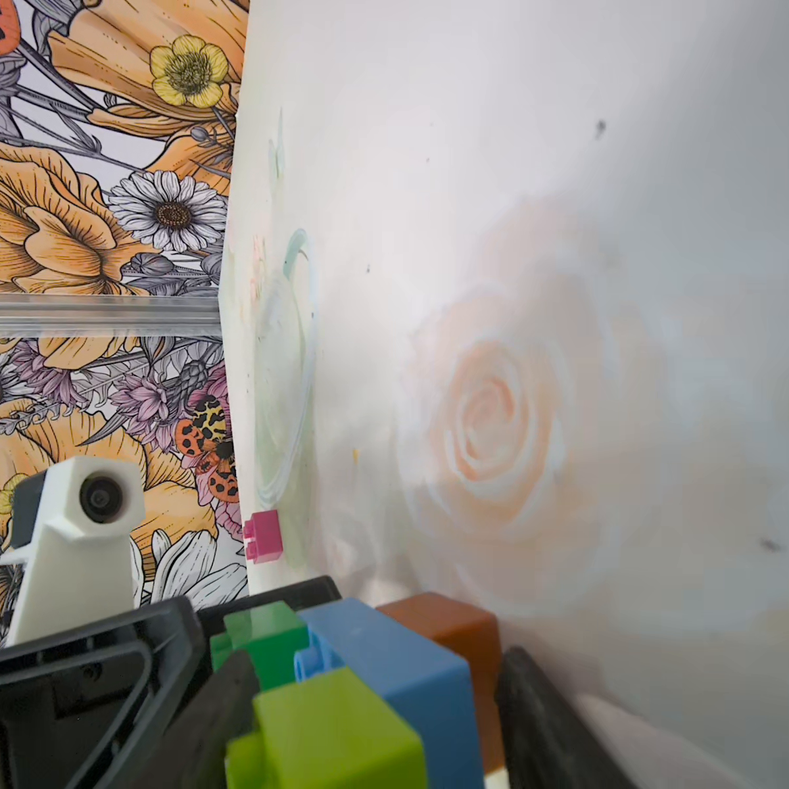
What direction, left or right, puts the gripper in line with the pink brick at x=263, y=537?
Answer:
left
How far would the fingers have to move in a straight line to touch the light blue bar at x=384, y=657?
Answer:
0.4 cm
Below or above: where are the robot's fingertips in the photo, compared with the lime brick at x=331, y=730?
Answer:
above
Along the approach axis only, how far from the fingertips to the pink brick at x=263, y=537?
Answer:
19.9 cm
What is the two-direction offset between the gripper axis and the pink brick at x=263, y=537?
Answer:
left: 8.9 cm, then down: 14.3 cm
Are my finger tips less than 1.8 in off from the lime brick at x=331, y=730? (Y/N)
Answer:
Y
